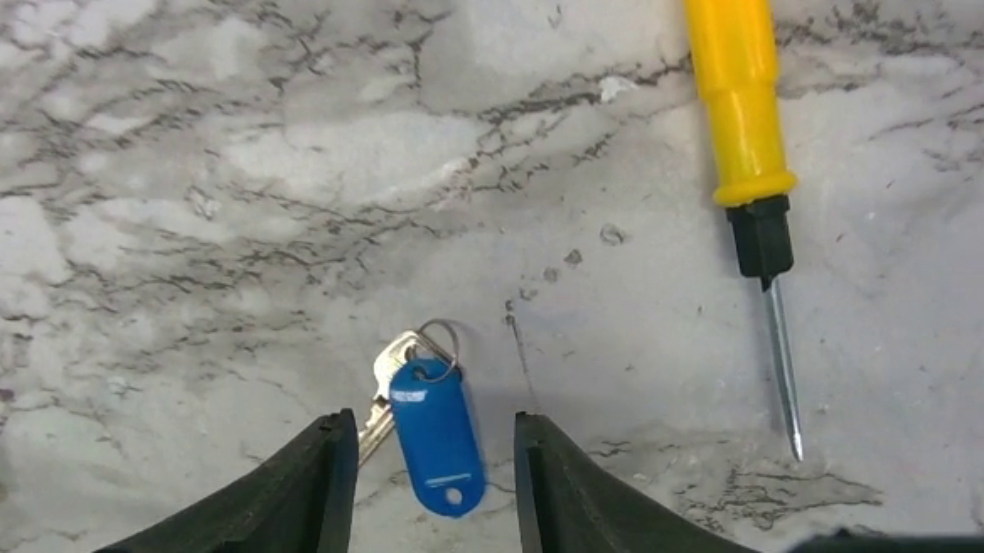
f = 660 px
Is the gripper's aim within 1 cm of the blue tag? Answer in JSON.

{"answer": false}

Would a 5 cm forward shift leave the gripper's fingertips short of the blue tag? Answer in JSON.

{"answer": false}

